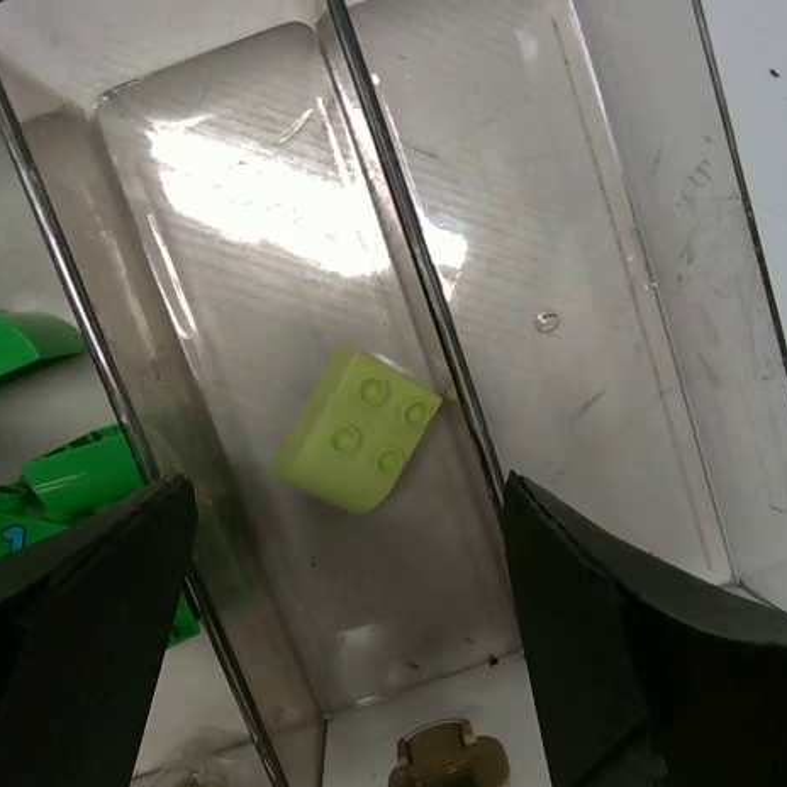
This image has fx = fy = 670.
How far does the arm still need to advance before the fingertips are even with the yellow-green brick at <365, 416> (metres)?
Ignoring sideways offset, the yellow-green brick at <365, 416> is ahead of the fingertips along the approach axis by 0.044 m.

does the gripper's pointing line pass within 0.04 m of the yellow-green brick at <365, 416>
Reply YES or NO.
YES

